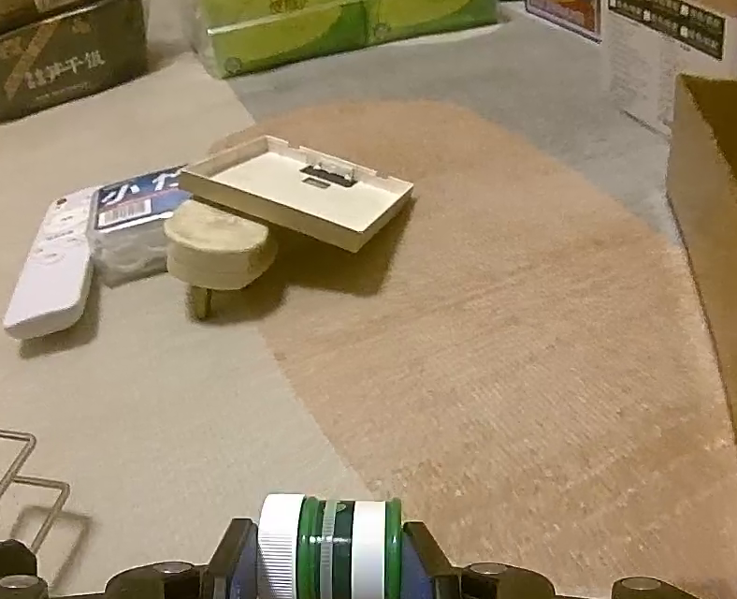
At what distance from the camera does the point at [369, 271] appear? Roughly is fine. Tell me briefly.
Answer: I'd estimate 12 inches.
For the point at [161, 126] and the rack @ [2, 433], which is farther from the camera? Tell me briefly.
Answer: The point at [161, 126] lies farther out.
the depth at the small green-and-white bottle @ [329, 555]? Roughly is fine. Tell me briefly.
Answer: Roughly 5 inches from the viewpoint.
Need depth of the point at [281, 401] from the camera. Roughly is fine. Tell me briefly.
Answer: Roughly 10 inches.
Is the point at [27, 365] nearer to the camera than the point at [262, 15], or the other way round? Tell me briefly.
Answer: The point at [27, 365].
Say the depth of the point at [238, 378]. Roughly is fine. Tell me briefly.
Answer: 10 inches from the camera.
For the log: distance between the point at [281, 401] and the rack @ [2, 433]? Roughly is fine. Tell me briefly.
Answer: The distance is about 5 inches.
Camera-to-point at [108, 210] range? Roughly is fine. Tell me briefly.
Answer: I'd say 13 inches.
